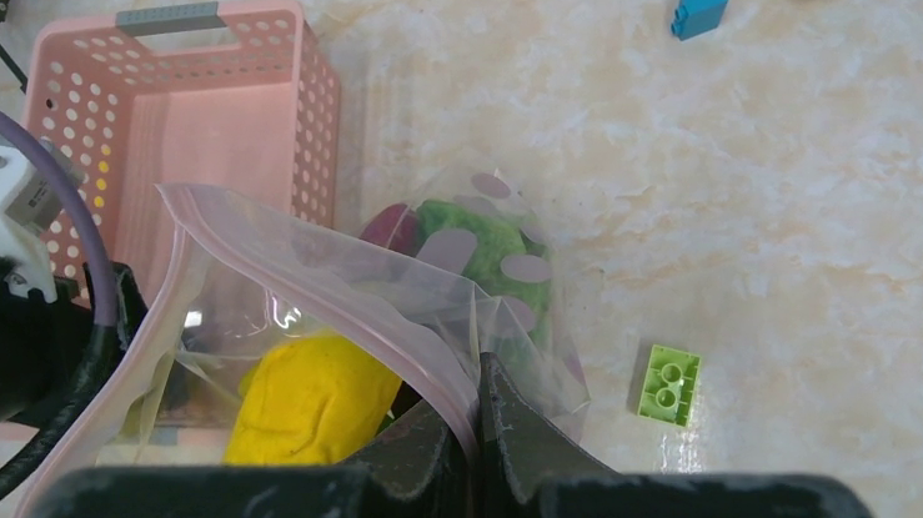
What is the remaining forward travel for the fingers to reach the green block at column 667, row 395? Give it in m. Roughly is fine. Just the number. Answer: 0.09
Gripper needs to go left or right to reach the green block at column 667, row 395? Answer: right
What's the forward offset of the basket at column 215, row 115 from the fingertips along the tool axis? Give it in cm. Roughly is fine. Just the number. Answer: 32
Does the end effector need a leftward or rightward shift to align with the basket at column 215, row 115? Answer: left
